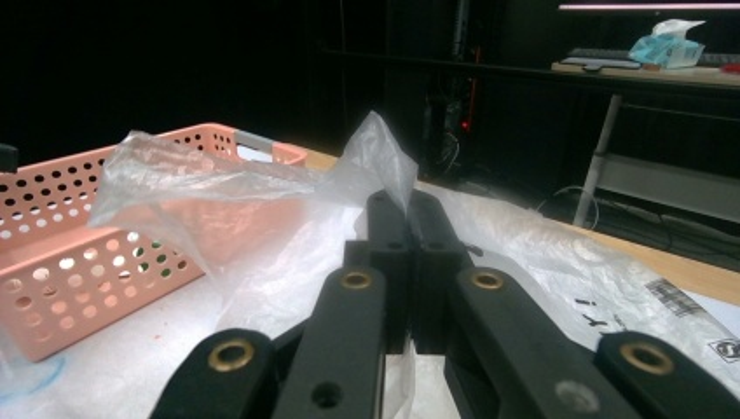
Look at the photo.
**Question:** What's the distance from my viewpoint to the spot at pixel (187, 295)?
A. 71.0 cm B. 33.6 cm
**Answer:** B.

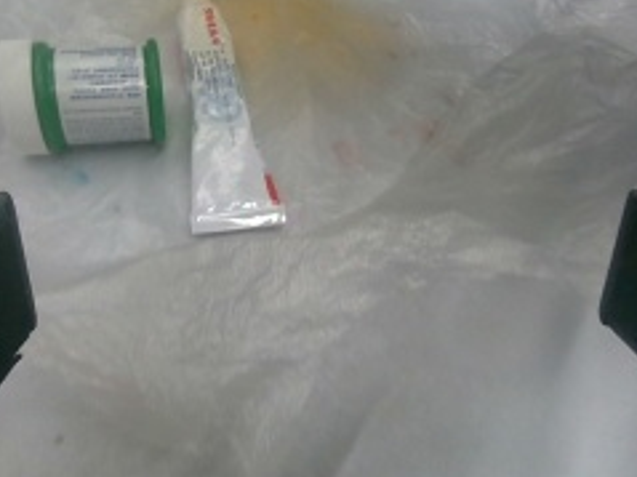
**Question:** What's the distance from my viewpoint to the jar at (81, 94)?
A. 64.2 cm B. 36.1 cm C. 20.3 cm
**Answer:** C.

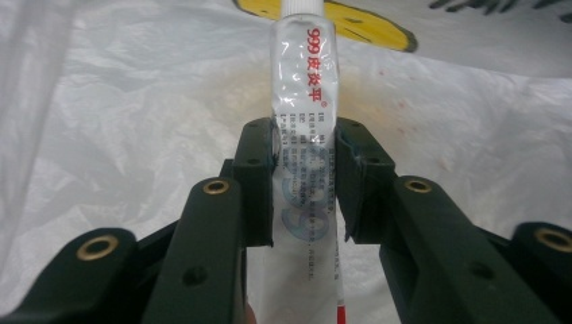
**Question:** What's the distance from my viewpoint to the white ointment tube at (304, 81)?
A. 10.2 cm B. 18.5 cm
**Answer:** A.

